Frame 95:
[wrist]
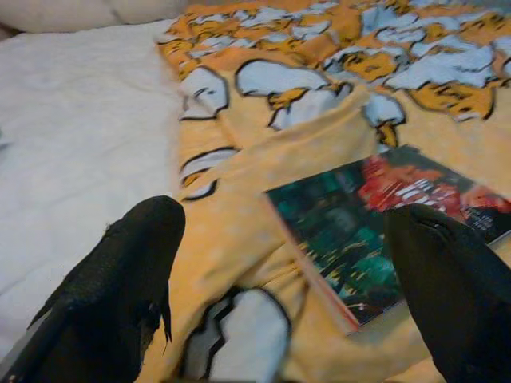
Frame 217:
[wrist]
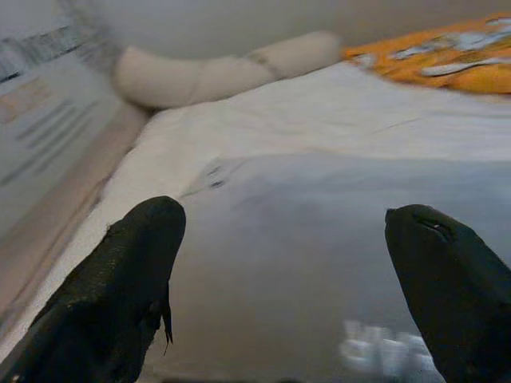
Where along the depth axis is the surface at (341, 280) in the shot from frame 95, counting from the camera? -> It's roughly 25.1 cm from the lens.
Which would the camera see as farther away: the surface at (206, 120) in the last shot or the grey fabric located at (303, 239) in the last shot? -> The surface at (206, 120) in the last shot is the more distant one.
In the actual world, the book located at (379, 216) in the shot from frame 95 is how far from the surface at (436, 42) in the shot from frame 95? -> Straight line: 55.5 cm.
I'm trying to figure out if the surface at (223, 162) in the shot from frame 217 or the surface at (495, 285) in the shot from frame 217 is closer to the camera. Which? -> The surface at (495, 285) in the shot from frame 217 is closer.
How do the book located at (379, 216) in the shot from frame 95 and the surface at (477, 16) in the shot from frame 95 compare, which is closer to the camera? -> The book located at (379, 216) in the shot from frame 95 sits closer.
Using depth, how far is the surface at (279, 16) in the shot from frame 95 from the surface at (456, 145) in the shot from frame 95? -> Around 77.7 cm.
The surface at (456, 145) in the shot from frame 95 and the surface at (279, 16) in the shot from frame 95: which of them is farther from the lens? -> The surface at (279, 16) in the shot from frame 95 is the more distant one.
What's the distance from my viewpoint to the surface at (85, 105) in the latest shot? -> 80.2 cm, roughly.
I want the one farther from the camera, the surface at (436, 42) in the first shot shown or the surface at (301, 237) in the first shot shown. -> the surface at (436, 42) in the first shot shown
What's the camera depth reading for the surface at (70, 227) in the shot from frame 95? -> That's 37.4 cm.
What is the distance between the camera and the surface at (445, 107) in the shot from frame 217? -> About 64.6 cm.
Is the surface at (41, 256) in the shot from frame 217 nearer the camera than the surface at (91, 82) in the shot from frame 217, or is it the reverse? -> The surface at (41, 256) in the shot from frame 217.
